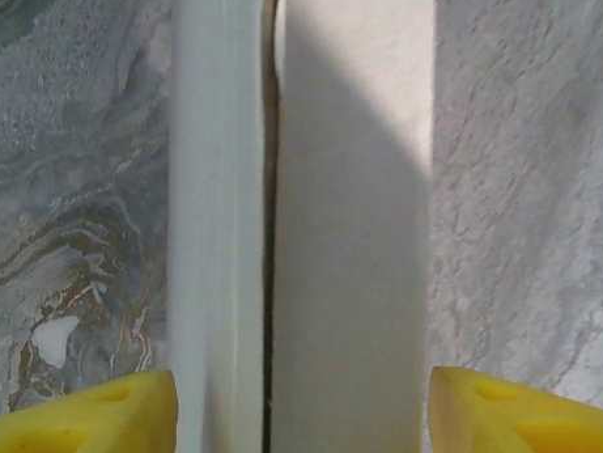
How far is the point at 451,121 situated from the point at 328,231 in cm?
15.5

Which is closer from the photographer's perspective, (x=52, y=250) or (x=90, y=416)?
(x=90, y=416)

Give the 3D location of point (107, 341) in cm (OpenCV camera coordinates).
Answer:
(-7.9, 4.7, 21.0)

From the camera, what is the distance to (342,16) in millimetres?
68

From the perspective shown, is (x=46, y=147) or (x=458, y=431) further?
(x=46, y=147)

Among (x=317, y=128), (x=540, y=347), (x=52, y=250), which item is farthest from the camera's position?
(x=52, y=250)

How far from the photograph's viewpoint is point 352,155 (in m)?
0.070

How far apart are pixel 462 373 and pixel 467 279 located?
11.9 cm

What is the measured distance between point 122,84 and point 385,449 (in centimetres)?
20.0

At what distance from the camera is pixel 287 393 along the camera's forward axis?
7.0cm

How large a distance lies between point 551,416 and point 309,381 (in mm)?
34

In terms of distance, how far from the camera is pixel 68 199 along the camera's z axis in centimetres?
21.9

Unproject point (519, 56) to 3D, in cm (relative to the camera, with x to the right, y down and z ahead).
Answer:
(8.9, -6.9, 20.7)

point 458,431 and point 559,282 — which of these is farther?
point 559,282

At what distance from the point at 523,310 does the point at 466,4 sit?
0.416ft

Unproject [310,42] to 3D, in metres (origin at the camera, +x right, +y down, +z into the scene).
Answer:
(0.001, -0.025, 0.068)

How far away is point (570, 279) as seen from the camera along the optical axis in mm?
196

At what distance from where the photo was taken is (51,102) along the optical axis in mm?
226

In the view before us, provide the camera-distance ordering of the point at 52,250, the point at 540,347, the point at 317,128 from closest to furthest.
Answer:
the point at 317,128
the point at 540,347
the point at 52,250

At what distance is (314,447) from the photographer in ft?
0.232

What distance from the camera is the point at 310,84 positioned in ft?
0.224

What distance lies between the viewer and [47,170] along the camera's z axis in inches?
8.74

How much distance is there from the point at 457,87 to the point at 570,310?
0.319ft
